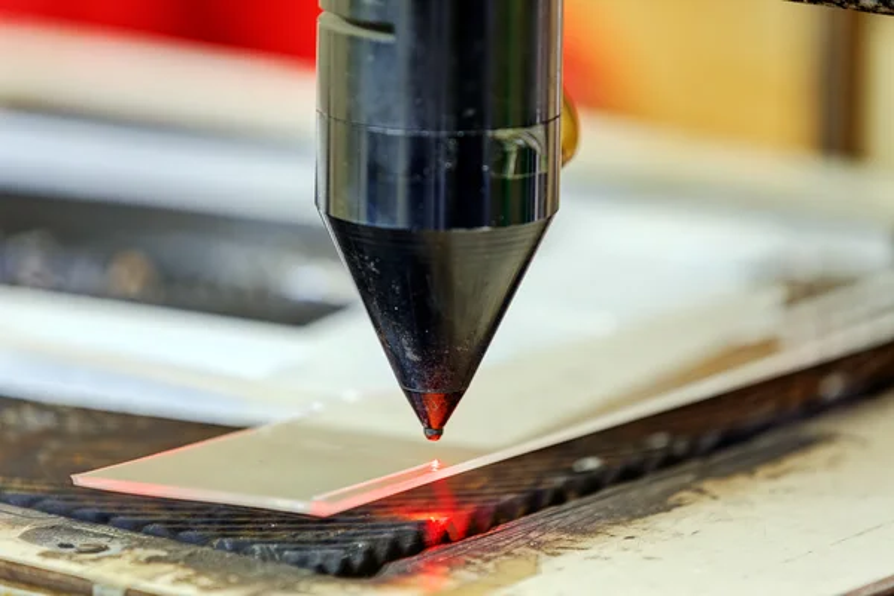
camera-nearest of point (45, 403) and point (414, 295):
point (414, 295)
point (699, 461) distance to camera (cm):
37.3
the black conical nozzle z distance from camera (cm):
30.4
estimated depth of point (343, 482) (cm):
33.7
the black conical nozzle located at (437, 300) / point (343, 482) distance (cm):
4.3
